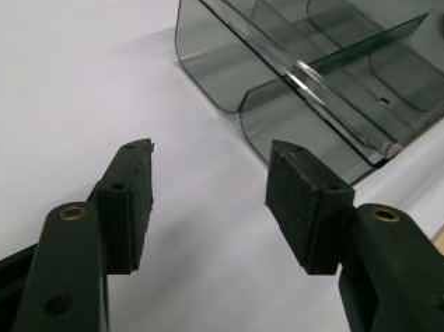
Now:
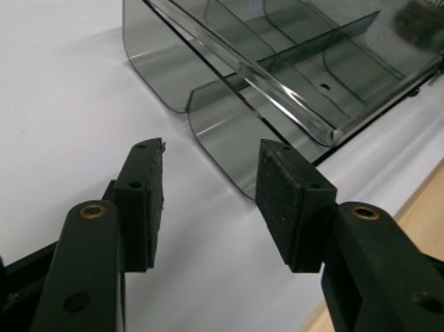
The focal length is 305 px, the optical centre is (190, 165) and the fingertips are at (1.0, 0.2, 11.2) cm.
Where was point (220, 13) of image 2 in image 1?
[268, 14]
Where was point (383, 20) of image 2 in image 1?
[429, 22]
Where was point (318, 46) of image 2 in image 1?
[364, 50]
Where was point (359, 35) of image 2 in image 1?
[404, 38]
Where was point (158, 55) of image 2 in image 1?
[210, 56]
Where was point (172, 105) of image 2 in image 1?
[223, 106]
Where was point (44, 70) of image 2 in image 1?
[98, 70]
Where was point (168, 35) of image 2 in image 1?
[223, 35]
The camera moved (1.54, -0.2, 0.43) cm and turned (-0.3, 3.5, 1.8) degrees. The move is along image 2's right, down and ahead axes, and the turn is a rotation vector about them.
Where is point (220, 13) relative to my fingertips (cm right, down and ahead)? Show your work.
Same point in image 1: (268, 14)
Lens distortion: small
Corrected for the turn = (268, 14) rotated by (0.3, -3.5, -1.8) degrees = (244, 12)
Disparity in x = 244 - 220 = 24 px
Pixels from centre = 244 - 190 = 54 px
Depth = (focal length * move right - pixels from centre * move ahead) / disparity = (305 * 1.54 - 54 * 0.43) / 24 = (469.7 - 23.22) / 24 = 446.48 / 24 = 18.6 cm
Right of the camera = (x - centre x) * depth / focal length = (220 - 190) * 18.6 / 305 = 1.8 cm
Down from the camera = (y - centre y) * depth / focal length = (13 - 165) * 18.6 / 305 = -9.3 cm
From the fingertips = (right, down, depth) - fingertips = (1.8, -9.3, 18.6) - (1.0, 0.2, 11.2) = (0.8, -9.5, 7.4) cm
Would the fingertips close on that exact spot? no
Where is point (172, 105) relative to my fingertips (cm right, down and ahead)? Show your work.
Same point in image 1: (223, 106)
Lens distortion: small
Corrected for the turn = (223, 106) rotated by (0.3, -3.5, -1.8) degrees = (202, 104)
Disparity in x = 202 - 172 = 30 px
Pixels from centre = 202 - 190 = 12 px
Depth = (focal length * move right - pixels from centre * move ahead) / disparity = (305 * 1.54 - 12 * 0.43) / 30 = (469.7 - 5.16) / 30 = 464.54 / 30 = 15.5 cm
Right of the camera = (x - centre x) * depth / focal length = (172 - 190) * 15.5 / 305 = -0.9 cm
Down from the camera = (y - centre y) * depth / focal length = (105 - 165) * 15.5 / 305 = -3.0 cm
From the fingertips = (right, down, depth) - fingertips = (-0.9, -3.0, 15.5) - (1.0, 0.2, 11.2) = (-1.9, -3.2, 4.3) cm
Would the fingertips close on that exact spot? no
